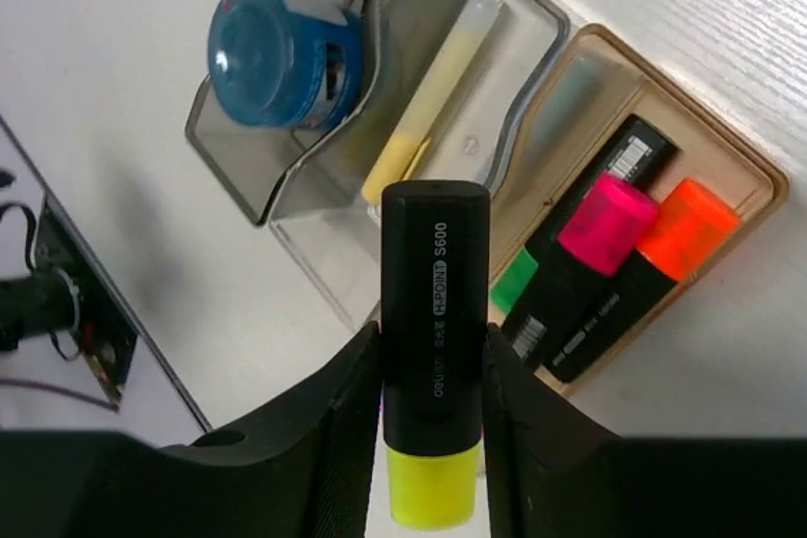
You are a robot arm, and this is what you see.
Q: The yellow-ended highlighter near x=395, y=162 or the orange cap near x=694, y=223: which one is nearer the camera?
A: The orange cap
